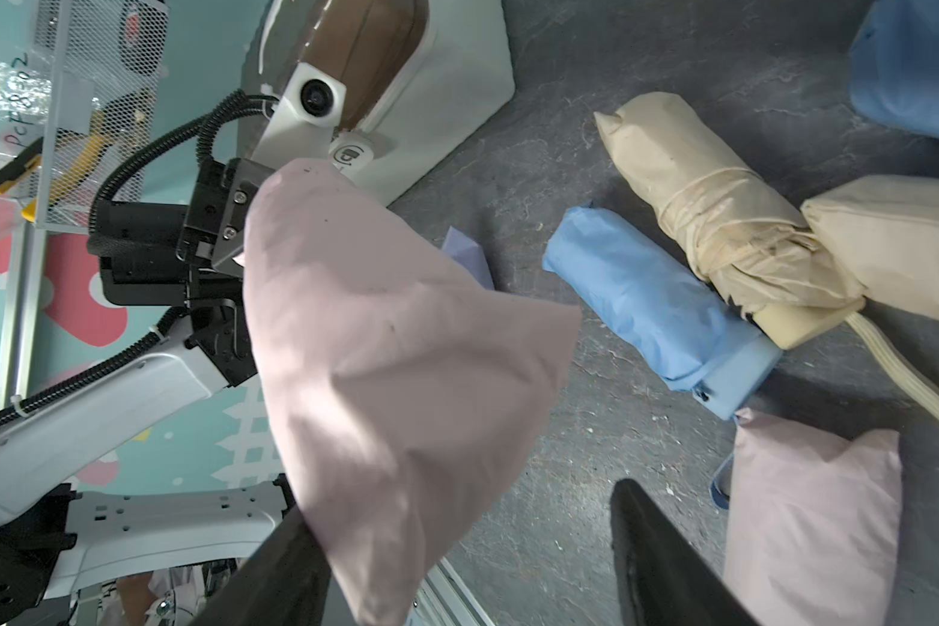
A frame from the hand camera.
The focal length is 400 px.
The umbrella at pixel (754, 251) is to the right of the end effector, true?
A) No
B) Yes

B

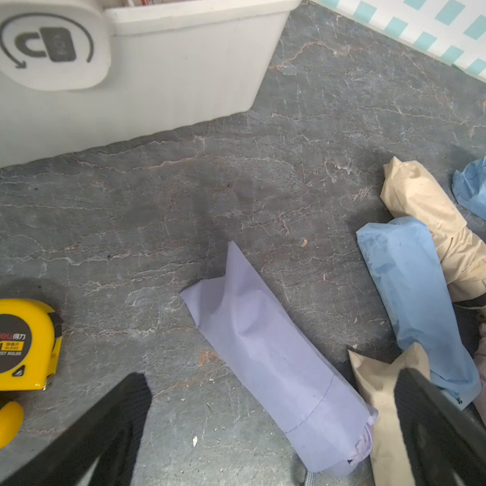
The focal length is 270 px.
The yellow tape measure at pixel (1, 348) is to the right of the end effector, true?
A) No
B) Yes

A

